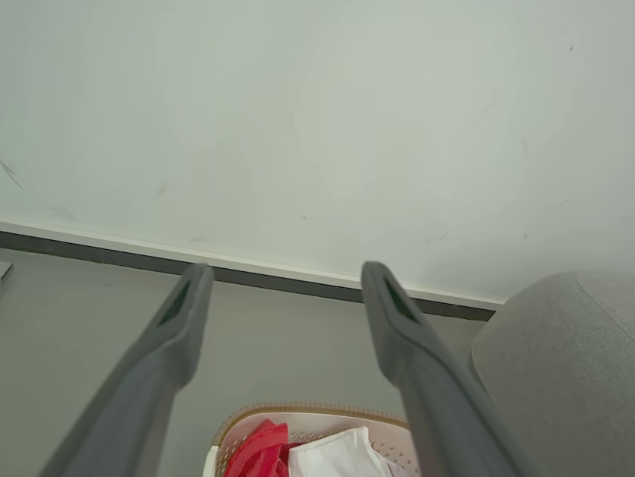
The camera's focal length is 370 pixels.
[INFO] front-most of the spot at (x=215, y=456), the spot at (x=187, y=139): the spot at (x=215, y=456)
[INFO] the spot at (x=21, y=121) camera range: 553 mm
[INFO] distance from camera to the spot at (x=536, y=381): 550 mm
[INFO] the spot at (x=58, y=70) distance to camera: 521 mm
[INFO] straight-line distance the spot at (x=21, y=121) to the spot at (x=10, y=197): 158 mm
